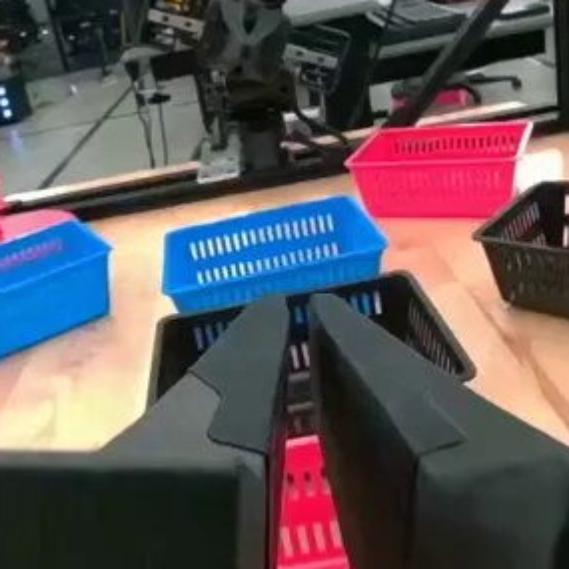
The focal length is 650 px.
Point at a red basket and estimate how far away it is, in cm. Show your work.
Position in the image: (432, 170)
Edge pixels: (350, 169), (514, 169)
Size in pixels = 514 − 350 = 164 px
True size ≈ 14.0 cm
Distance = focal length × true size ÷ size in pixels = 650 × 14.0 ÷ 164 = 55.5 cm
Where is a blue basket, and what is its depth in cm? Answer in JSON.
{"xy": [22, 290], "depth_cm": 48.8}
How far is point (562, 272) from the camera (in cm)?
38.6
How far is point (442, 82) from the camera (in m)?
0.723
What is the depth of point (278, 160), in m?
0.766
